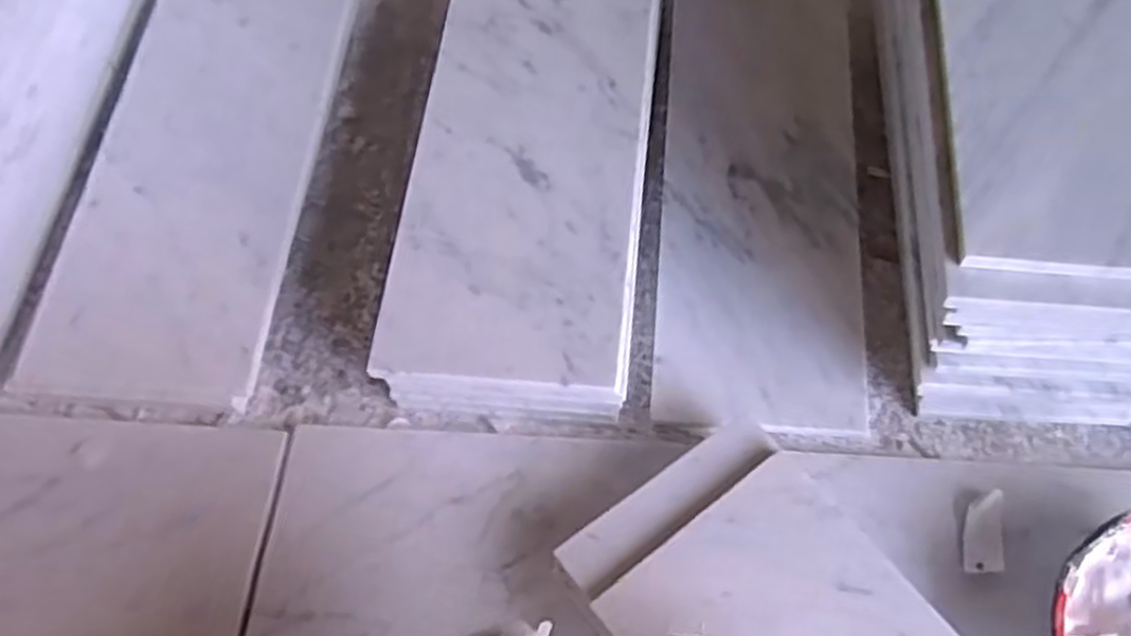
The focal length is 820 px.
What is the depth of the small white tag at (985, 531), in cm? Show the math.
Edges: (983, 493), (984, 573)
Real size ~ 5.3 cm
Apparent size = sqrt((984 - 983)**2 + (573 - 493)**2) = 80 px
Distance = focal length * real size / apparent size = 820 * 5.3 / 80 = 54.3 cm
